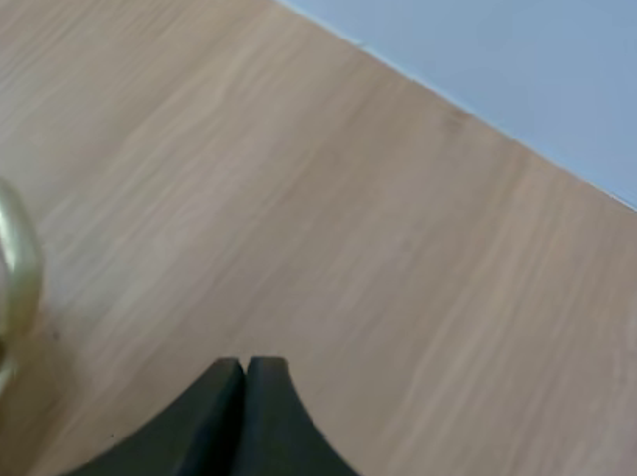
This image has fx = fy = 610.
How far into the scene is the spot at pixel x=556, y=91, counting from the camera, in inches?
The camera is separated from the spot at pixel x=556, y=91 by 12.1 inches.
How far into the scene is the spot at pixel x=256, y=179, counting from the camera, in inches?
The camera is separated from the spot at pixel x=256, y=179 by 12.4 inches.
How far into the scene is the spot at pixel x=503, y=157, counting from the camera, in inches?
The camera is separated from the spot at pixel x=503, y=157 by 13.5 inches.
How far into the scene is the spot at pixel x=592, y=321, counting from the camera, in inches?
The camera is separated from the spot at pixel x=592, y=321 by 12.0 inches.
